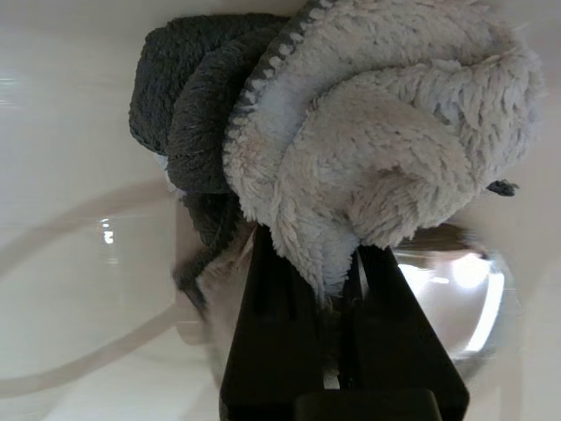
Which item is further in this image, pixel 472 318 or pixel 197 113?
pixel 472 318

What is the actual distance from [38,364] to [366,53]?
0.127 m

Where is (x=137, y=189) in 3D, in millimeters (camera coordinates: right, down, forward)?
(-41, -6, 117)

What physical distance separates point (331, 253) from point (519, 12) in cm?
8.7

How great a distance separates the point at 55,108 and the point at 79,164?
0.016 metres

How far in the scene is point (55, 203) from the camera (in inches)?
4.45

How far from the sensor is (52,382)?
0.124 metres

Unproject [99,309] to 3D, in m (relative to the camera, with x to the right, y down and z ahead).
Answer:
(-0.055, 0.030, 0.121)

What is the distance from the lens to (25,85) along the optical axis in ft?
0.344

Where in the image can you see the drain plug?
(464, 299)

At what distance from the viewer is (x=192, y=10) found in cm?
10.6

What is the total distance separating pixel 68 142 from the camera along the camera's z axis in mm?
110

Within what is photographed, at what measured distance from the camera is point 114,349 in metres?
0.125

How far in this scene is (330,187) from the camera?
0.299 ft

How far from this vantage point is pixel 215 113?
4.11 inches

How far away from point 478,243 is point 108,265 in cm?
12.0

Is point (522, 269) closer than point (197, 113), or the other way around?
point (197, 113)

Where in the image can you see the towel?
(377, 143)
